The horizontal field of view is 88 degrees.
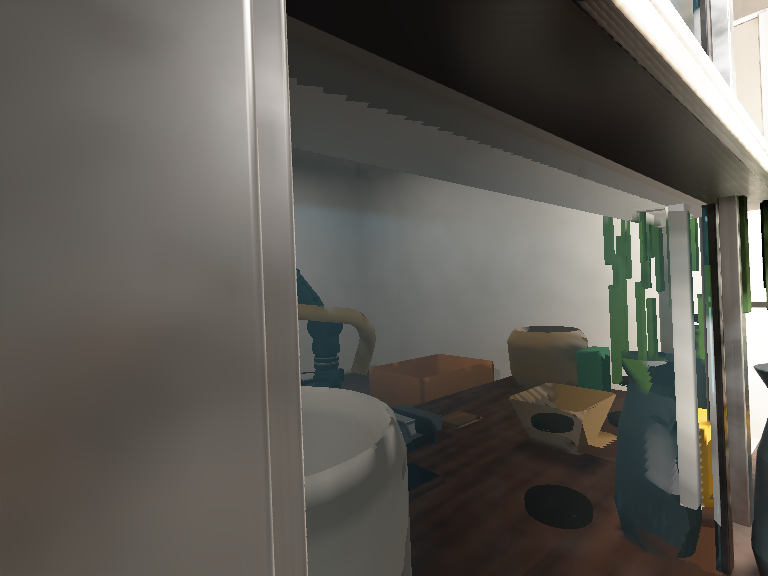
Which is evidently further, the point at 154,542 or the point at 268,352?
the point at 268,352

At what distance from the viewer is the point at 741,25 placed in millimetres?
748

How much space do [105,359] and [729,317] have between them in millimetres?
686

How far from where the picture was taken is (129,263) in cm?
3.9

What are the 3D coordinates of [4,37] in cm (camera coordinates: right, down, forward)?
(-3.2, -2.1, 3.4)

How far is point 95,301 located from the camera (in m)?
0.037

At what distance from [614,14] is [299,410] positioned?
15.9cm

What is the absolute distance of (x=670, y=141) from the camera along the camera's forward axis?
303mm

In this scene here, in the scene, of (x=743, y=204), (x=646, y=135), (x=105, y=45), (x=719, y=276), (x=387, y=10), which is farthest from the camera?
(x=719, y=276)

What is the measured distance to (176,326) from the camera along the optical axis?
0.042 meters

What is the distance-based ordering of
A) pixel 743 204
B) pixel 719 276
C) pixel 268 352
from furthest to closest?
pixel 719 276
pixel 743 204
pixel 268 352

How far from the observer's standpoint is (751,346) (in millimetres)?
2798

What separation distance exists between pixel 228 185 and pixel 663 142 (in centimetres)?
36.2

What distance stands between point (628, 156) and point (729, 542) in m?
0.602

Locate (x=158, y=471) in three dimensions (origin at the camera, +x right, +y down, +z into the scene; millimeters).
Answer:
(-23, 19, 40)

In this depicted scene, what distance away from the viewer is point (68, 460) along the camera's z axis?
1.41 inches

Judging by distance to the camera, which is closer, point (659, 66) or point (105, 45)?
point (105, 45)

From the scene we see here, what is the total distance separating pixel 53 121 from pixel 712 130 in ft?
1.051

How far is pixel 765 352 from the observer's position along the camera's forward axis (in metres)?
2.744

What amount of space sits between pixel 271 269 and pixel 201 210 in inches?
1.05

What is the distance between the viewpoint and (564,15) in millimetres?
155

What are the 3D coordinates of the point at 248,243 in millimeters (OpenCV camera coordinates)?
(-16, -5, 47)
